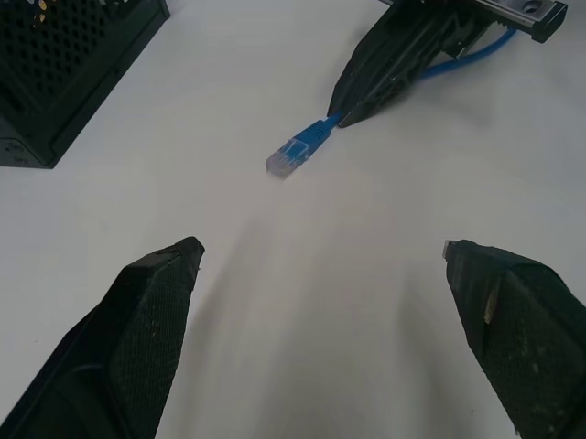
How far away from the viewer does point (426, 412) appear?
11.5 centimetres

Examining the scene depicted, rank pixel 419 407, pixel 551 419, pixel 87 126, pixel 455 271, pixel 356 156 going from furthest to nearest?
pixel 87 126, pixel 356 156, pixel 419 407, pixel 455 271, pixel 551 419

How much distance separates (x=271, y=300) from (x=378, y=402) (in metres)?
0.054

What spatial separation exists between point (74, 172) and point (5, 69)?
58mm

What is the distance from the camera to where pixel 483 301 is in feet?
0.266

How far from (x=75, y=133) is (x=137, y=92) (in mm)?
50

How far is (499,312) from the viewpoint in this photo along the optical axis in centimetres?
7.5

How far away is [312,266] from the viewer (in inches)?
6.02

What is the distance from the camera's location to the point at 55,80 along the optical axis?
205 mm

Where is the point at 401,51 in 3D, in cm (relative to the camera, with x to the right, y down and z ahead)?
(5.3, -8.3, 17.5)

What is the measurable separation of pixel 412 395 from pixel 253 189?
11.3 centimetres

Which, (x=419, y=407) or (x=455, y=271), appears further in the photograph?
(x=419, y=407)

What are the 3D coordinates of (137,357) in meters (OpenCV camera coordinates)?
(-0.028, 0.024, 0.065)

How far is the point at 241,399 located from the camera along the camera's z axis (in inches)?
4.93

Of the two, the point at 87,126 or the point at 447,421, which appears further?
the point at 87,126

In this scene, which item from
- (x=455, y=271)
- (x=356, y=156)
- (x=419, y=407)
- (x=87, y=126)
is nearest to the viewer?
(x=455, y=271)

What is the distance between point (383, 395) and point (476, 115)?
15.2 cm

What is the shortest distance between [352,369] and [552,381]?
0.243ft

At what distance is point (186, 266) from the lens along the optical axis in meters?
0.093

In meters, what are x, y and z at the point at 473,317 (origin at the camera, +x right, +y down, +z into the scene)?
(0.043, 0.023, 0.086)

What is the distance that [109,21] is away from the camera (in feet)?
0.800

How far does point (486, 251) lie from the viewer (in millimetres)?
86

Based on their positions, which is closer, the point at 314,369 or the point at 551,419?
the point at 551,419
